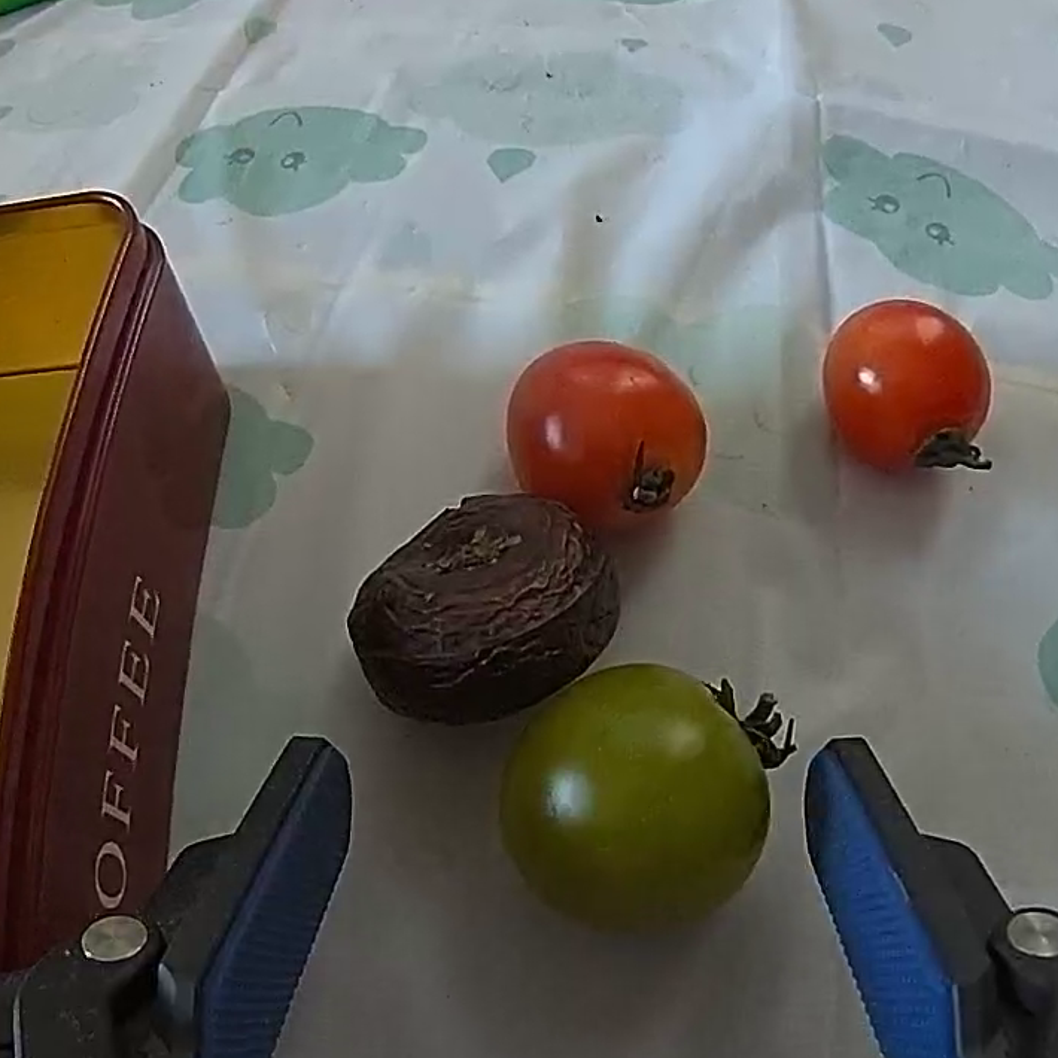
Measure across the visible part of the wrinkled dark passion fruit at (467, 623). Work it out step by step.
Physical size ≈ 3.8 cm
Edges: (373, 689), (592, 538)
Apparent size = sqrt((592 - 373)^2 + (689 - 538)^2) = 266 px
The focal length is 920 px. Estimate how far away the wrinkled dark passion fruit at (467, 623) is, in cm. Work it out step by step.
Depth = focal length * physical size / apparent size = 920 * 3.8 / 266 = 13.1 cm
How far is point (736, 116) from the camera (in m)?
0.221
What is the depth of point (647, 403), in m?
0.143
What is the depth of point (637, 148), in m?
0.214
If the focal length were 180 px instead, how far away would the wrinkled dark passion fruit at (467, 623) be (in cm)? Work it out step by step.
Depth = focal length * physical size / apparent size = 180 * 3.8 / 266 = 2.6 cm
